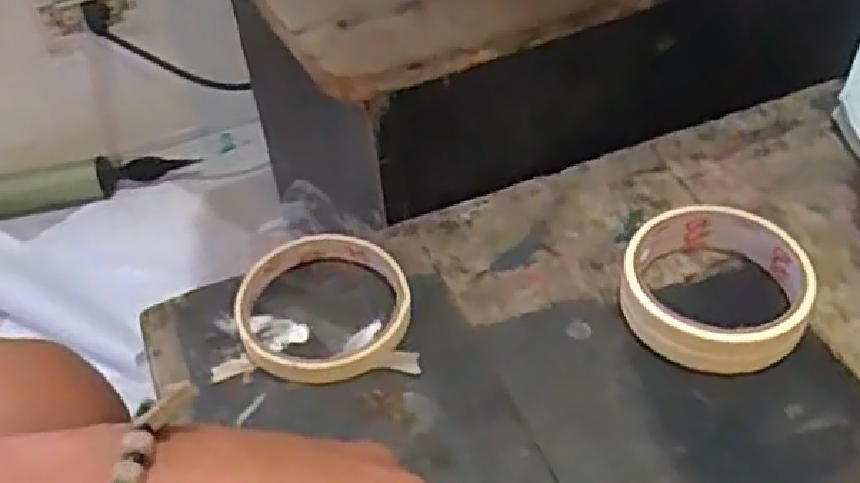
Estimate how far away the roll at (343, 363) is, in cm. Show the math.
Opposite edges: (233, 308), (412, 308)
Physical size ≈ 8.9 cm
Apparent size = 412 − 233 = 179 px
Focal length ≈ 900 px
Distance from the camera = focal length × physical size ÷ apparent size = 900 × 8.9 ÷ 179 = 44.7 cm
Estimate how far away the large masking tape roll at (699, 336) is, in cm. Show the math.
Opposite edges: (619, 289), (817, 289)
Physical size ≈ 9.6 cm
Apparent size = 817 − 619 = 198 px
Distance from the camera = focal length × physical size ÷ apparent size = 900 × 9.6 ÷ 198 = 43.6 cm
